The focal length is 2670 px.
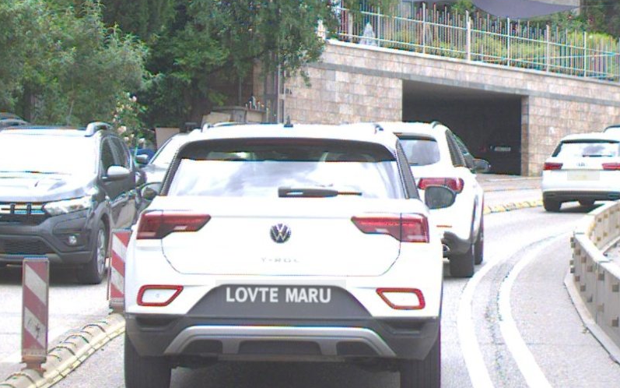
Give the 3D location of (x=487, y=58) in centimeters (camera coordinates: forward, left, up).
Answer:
(7874, -525, 399)

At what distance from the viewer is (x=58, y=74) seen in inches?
1868

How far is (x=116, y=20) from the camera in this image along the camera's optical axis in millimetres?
47830

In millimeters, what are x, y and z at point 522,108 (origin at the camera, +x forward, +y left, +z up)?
(78108, -6234, 2491)

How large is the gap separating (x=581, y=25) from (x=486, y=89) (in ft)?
25.8

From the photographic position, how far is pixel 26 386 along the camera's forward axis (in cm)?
1521

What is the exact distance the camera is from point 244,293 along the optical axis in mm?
13777

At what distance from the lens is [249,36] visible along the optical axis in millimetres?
57402

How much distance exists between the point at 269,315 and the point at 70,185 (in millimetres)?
12467

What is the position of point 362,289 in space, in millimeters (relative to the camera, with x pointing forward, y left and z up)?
(13809, -271, -489)

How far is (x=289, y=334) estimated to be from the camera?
13794 millimetres

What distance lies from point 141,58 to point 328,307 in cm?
3406

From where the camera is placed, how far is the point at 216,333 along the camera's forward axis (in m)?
13.8

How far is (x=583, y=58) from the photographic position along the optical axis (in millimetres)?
72834

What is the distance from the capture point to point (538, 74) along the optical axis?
232 feet

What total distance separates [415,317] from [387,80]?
50669mm
